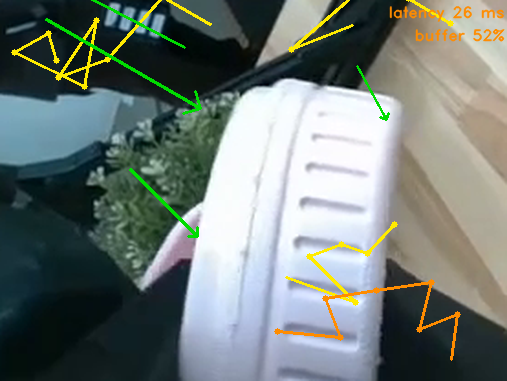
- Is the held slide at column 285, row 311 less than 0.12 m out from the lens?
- Yep
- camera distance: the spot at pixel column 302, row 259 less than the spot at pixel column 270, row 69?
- Yep
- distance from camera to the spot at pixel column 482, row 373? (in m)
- 0.07 m
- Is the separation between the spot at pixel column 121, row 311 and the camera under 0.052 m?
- Nope
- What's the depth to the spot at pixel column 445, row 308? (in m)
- 0.08 m
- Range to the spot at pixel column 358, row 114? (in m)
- 0.09 m
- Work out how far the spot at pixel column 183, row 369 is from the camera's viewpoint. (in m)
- 0.08 m
